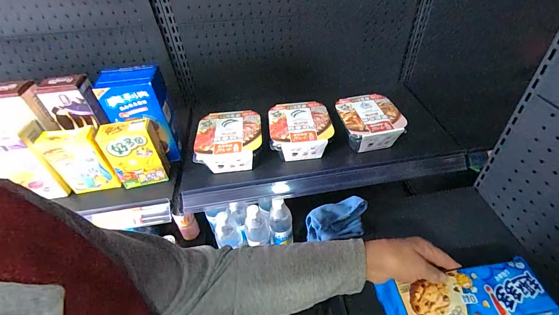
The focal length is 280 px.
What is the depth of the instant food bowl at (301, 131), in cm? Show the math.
Endpoints: (269, 131), (334, 131)
True span ~ 16.6 cm
Span in the image = 334 - 269 = 65 px
Depth = focal length * true span / span in the image = 280 * 16.6 / 65 = 71.5 cm
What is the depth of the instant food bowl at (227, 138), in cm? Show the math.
Endpoints: (193, 143), (262, 142)
True span ~ 16.7 cm
Span in the image = sqrt((262 - 193)**2 + (143 - 142)**2) = 69 px
Depth = focal length * true span / span in the image = 280 * 16.7 / 69 = 67.8 cm
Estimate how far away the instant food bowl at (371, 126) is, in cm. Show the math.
Endpoints: (341, 120), (407, 120)
True span ~ 17.2 cm
Span in the image = 407 - 341 = 66 px
Depth = focal length * true span / span in the image = 280 * 17.2 / 66 = 73.0 cm
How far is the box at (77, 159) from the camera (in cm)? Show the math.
Endpoints: (34, 141), (121, 186)
True span ~ 20.1 cm
Span in the image = sqrt((121 - 34)**2 + (186 - 141)**2) = 98 px
Depth = focal length * true span / span in the image = 280 * 20.1 / 98 = 57.4 cm
